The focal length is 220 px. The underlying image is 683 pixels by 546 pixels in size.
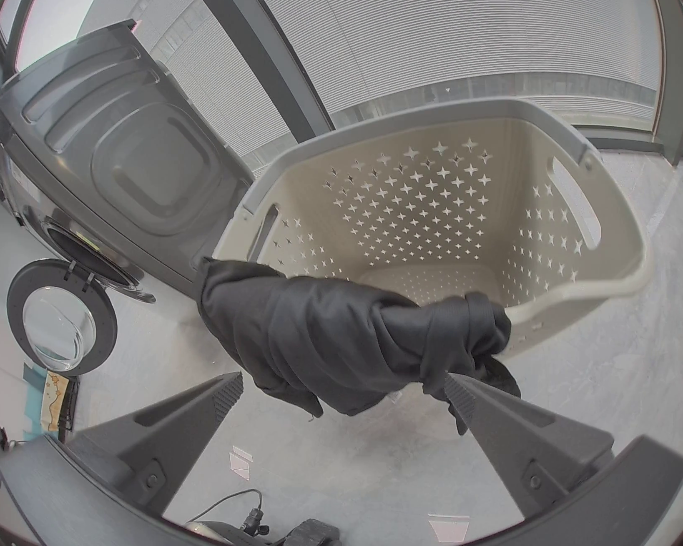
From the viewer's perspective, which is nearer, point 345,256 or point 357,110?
point 345,256

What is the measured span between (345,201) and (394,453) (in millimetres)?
476

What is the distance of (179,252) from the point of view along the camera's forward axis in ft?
1.219

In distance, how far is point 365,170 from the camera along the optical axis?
311 millimetres

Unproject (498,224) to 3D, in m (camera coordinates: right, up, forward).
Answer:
(0.269, 0.080, 0.315)

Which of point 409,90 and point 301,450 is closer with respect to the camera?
point 301,450

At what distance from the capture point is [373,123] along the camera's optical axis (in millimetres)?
247

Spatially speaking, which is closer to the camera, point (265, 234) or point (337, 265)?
point (265, 234)

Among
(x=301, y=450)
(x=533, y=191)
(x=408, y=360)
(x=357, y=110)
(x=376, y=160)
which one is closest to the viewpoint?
(x=408, y=360)

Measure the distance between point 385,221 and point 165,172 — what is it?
462 mm

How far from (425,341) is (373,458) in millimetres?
376

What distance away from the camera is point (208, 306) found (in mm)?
169

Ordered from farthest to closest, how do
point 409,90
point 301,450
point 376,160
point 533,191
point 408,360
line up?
1. point 409,90
2. point 301,450
3. point 376,160
4. point 533,191
5. point 408,360

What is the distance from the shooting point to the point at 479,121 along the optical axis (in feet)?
0.661

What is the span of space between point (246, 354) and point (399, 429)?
0.343 m

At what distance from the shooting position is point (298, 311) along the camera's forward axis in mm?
154

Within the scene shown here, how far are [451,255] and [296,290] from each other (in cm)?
39.3

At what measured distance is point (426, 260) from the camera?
48.2 cm

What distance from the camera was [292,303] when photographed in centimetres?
15.8

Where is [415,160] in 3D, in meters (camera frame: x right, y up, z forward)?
(0.105, 0.159, 0.277)

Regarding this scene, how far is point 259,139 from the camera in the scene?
2.350 ft

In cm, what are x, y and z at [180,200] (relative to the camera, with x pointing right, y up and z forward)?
(-33.9, 15.1, 37.4)

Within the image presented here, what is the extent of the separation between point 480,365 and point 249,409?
570 millimetres
